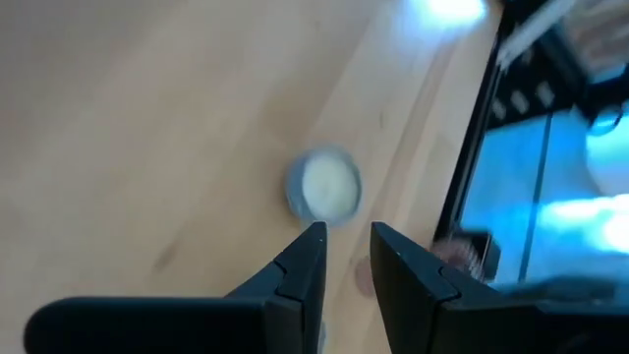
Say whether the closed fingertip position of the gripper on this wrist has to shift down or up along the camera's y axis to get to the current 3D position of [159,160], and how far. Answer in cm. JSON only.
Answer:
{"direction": "up", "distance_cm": 3.3}

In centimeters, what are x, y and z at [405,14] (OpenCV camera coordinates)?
(10.7, -20.1, 38.3)

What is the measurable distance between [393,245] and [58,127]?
21.5 centimetres

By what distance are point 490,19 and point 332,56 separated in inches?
13.37

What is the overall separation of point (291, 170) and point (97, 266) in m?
0.15

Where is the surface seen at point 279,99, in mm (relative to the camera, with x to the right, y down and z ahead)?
(-33, -70, 276)

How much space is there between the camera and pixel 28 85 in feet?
0.62

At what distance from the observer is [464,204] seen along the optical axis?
0.39 meters

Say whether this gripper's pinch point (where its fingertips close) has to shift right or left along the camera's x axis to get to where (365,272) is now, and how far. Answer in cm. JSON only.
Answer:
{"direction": "right", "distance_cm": 3.3}

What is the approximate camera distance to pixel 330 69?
0.31 meters

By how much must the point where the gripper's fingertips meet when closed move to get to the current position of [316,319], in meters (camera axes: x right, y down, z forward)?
(-0.010, 0.014, -0.033)

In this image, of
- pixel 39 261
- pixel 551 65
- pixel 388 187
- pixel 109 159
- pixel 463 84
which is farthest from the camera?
pixel 551 65

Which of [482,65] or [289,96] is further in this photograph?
[482,65]

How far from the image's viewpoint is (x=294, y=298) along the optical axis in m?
0.06

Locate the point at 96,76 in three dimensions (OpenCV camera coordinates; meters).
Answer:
(-0.145, -0.068, 0.207)

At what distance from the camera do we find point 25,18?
192 millimetres

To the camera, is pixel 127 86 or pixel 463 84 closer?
pixel 127 86

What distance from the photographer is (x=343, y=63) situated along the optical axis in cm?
32.0

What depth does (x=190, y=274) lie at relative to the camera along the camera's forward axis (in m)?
0.22

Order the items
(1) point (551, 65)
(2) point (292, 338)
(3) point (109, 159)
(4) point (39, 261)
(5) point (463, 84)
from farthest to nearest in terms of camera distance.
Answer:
(1) point (551, 65) > (5) point (463, 84) > (3) point (109, 159) > (4) point (39, 261) > (2) point (292, 338)

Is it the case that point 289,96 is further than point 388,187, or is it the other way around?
point 388,187

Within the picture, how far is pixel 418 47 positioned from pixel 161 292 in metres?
0.37

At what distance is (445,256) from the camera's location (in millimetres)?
240

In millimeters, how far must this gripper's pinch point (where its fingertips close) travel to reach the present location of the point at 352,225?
192

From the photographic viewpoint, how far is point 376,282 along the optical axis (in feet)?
0.31

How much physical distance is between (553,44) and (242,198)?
618 millimetres

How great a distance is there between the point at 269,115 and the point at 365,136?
10.4 centimetres
